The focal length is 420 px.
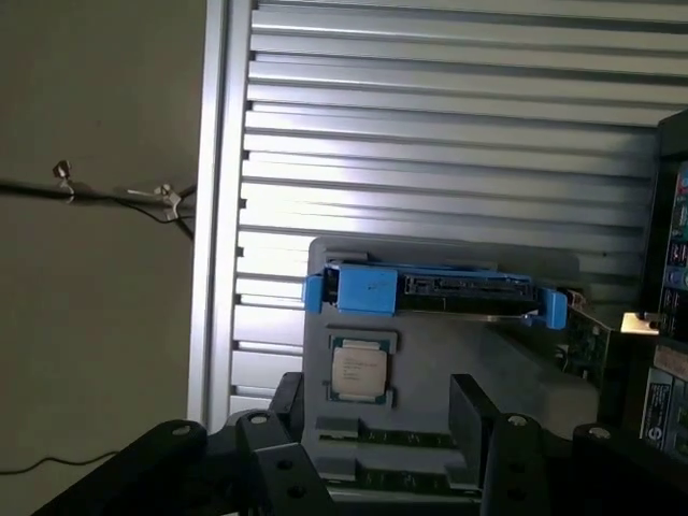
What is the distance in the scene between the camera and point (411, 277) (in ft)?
0.628

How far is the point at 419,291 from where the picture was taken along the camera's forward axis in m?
0.192

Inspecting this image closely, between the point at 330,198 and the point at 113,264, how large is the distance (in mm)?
1059

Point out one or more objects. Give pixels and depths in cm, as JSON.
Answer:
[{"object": "cpu", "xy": [357, 369], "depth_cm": 33.0}]

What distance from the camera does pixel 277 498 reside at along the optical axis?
0.231 feet

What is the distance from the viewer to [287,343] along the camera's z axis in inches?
13.82

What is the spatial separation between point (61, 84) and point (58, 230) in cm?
40.6

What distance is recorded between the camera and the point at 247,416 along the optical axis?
0.332ft

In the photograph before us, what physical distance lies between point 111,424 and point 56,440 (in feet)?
0.607

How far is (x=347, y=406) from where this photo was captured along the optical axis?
0.343 meters

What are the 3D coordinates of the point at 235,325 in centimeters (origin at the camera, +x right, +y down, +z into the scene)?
(-9.0, 5.2, 35.3)

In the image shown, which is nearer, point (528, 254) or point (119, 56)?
point (528, 254)

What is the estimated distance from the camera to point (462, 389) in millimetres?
127

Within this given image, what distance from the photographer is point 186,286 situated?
1176mm

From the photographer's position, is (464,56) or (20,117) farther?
(20,117)

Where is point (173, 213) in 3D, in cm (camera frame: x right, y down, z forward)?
(-32.3, -9.4, 80.2)

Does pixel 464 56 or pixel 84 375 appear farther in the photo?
pixel 84 375

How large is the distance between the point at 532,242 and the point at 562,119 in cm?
9.9
